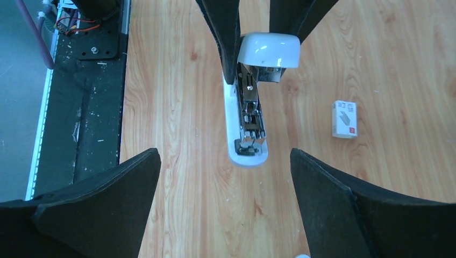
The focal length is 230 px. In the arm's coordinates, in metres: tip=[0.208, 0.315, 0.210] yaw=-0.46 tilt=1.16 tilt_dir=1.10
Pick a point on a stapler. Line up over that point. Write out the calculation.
Stapler: at (247, 123)
Going straight down, the gripper lands at: (220, 177)
Offset right in the picture ≈ 0.021 m
Offset up in the picture ≈ 0.023 m
Picture right, in the arm's axes = (cos(yaw), sin(yaw)) = (cos(-0.46), sin(-0.46)) = (0.896, -0.444)
Picture up, in the arm's axes = (-sin(yaw), cos(yaw)) = (0.444, 0.896)
Move = offset right × picture right + offset up × picture up = 0.021 × (0.896, -0.444) + 0.023 × (0.444, 0.896) = (0.029, 0.011) m
New position = tip + move = (0.208, 0.315) + (0.029, 0.011) = (0.237, 0.326) m
Distance to move = √(0.029² + 0.011²) = 0.031 m
Lined up to begin with (within 0.02 m)? 0.031 ≥ 0.02, so no
